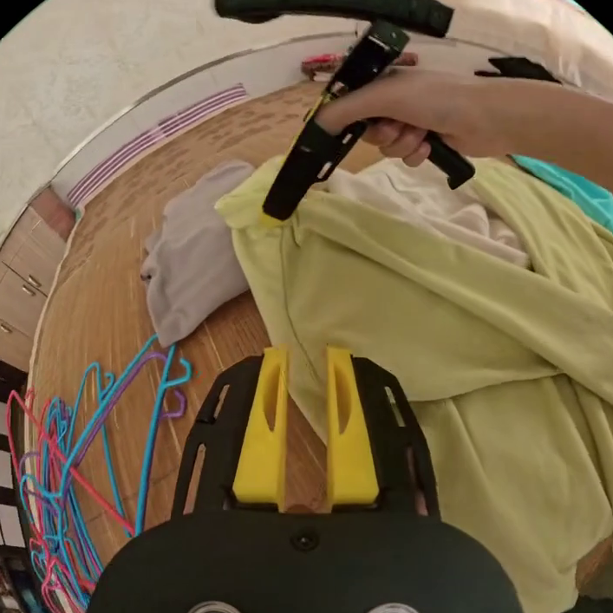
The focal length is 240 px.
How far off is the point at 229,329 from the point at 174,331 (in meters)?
0.07

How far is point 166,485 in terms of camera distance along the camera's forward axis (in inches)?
6.92

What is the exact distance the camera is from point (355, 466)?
0.06 meters

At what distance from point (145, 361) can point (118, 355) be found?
103mm

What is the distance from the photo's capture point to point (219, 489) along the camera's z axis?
0.05 metres

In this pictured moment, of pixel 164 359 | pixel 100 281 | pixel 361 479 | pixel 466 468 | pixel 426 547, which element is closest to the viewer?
pixel 426 547

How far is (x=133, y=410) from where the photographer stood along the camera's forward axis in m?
0.23

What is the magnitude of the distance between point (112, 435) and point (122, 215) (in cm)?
73.9

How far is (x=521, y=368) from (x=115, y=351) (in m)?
0.48

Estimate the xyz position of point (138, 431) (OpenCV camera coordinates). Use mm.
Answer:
(-198, 135, 218)

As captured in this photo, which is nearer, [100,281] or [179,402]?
[179,402]

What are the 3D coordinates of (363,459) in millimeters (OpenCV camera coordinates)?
(18, 46, 63)

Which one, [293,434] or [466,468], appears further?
[293,434]

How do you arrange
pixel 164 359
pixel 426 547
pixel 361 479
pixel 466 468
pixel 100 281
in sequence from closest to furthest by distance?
pixel 426 547 < pixel 361 479 < pixel 466 468 < pixel 164 359 < pixel 100 281

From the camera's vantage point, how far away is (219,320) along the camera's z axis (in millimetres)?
268

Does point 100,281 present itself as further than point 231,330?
Yes

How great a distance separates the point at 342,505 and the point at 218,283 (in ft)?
0.81

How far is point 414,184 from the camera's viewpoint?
31.1 centimetres

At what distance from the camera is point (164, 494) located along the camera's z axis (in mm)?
171

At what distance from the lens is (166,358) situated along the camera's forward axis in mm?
247

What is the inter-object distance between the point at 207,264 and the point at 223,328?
0.08 m

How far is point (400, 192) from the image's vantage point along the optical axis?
30.3 cm

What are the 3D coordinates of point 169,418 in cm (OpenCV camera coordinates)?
(-14.8, 11.3, 21.7)
